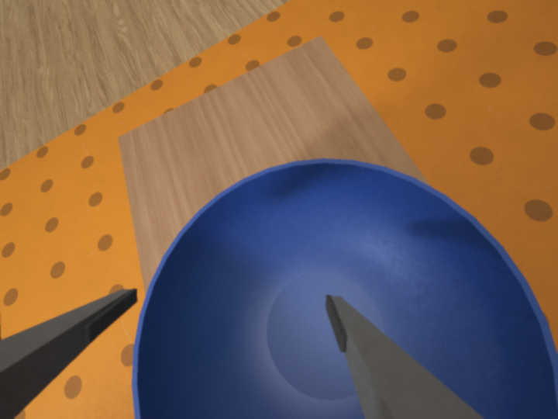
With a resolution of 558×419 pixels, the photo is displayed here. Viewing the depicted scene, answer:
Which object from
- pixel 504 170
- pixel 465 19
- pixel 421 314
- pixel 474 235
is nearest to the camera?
pixel 474 235

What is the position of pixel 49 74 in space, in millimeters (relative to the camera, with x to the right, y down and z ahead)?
(-1453, -858, 1762)

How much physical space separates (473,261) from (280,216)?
113mm

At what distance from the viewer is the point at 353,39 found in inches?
10.73

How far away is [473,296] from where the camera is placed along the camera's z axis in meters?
0.145

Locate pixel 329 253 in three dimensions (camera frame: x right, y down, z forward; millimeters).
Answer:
(36, 31, 198)

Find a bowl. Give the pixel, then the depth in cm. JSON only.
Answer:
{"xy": [360, 247], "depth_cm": 18.9}

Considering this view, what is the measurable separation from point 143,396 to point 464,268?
0.178 meters

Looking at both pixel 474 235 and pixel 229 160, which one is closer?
pixel 474 235

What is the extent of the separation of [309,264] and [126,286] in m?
0.155

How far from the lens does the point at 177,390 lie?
156mm

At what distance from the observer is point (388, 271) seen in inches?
7.15

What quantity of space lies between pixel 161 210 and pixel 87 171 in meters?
0.109

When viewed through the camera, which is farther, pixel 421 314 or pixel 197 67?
pixel 197 67

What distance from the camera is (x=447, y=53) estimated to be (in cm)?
24.3

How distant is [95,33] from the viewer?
181.0cm

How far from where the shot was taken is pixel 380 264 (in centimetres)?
18.4

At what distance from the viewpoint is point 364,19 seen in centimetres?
27.9
